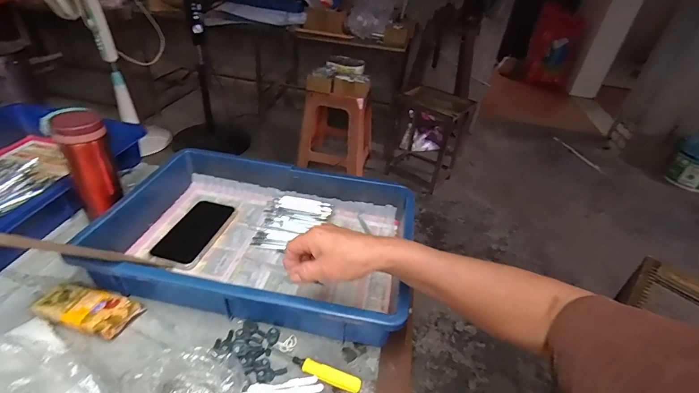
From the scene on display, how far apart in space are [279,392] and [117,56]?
1792 millimetres

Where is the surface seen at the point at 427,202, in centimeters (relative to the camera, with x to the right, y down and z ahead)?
(37.6, 2.7, 172.2)

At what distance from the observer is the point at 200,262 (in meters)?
0.533

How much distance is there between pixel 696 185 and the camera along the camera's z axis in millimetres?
1713

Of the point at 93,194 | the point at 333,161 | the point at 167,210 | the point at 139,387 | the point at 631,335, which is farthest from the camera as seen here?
the point at 333,161

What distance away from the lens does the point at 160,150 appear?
186.1 cm

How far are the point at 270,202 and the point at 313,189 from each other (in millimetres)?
83

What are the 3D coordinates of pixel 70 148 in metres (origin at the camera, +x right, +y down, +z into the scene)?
(-0.379, -0.065, 0.485)

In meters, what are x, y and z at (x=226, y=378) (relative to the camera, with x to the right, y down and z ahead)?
(-0.132, 0.196, 0.383)

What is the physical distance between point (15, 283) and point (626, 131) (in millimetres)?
2559

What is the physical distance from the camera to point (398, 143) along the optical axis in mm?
2164

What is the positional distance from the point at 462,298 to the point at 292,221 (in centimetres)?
32.7

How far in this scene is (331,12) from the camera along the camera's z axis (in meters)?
1.804

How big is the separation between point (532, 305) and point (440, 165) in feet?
5.476

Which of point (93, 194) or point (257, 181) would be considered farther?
point (257, 181)

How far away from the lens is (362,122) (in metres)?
1.701

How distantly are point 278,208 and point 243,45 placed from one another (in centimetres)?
198.5

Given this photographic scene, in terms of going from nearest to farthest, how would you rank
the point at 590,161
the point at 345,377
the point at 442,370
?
the point at 345,377, the point at 442,370, the point at 590,161

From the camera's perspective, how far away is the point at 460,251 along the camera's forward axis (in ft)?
5.107

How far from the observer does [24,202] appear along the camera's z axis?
0.503 m

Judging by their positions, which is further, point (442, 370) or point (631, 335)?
point (442, 370)

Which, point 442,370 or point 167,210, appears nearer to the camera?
point 167,210

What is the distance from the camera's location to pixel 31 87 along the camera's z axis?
1.864 meters
